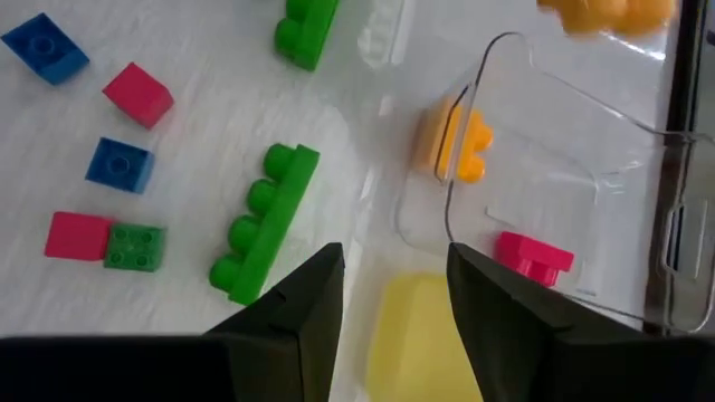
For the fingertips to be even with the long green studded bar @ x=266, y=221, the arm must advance 154 mm.
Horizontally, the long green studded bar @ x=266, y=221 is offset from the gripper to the left.
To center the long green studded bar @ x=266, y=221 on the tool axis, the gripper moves 80 mm left and 54 mm down.
